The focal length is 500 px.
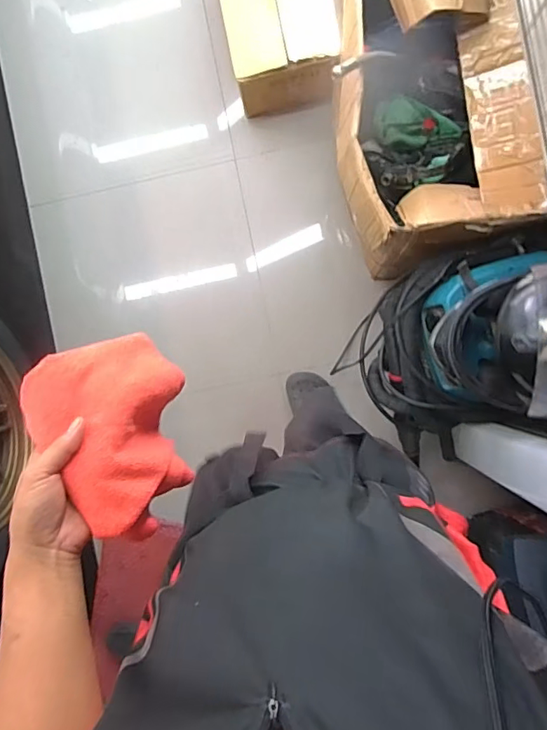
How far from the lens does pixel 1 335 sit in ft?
4.030

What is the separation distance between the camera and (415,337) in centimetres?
102.6

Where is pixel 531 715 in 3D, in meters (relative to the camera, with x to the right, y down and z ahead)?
(0.110, 0.149, 0.214)

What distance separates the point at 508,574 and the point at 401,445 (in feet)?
1.101

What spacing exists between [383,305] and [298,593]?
2.942ft

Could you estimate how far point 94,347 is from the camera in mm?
542

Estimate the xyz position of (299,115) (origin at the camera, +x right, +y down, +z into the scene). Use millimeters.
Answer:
(70, -668, 1342)

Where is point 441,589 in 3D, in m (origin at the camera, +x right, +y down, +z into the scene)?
(0.104, 0.140, 0.312)

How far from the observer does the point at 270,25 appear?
1.157 m

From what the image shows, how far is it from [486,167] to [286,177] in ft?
2.023

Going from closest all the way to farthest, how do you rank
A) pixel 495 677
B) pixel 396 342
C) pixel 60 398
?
pixel 495 677 < pixel 60 398 < pixel 396 342

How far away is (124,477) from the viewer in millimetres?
477

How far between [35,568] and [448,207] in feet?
2.930

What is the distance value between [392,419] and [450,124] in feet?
2.230

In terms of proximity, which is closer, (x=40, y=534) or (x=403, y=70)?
(x=40, y=534)

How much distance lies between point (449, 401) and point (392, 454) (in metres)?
0.499

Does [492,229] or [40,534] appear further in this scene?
[492,229]

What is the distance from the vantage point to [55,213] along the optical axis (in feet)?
5.605

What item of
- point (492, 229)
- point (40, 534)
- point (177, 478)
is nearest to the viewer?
point (40, 534)

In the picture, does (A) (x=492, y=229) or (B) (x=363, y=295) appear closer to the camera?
(A) (x=492, y=229)

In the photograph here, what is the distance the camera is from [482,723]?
8.30 inches

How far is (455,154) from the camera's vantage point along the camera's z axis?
112.0 cm

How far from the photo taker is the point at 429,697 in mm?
228
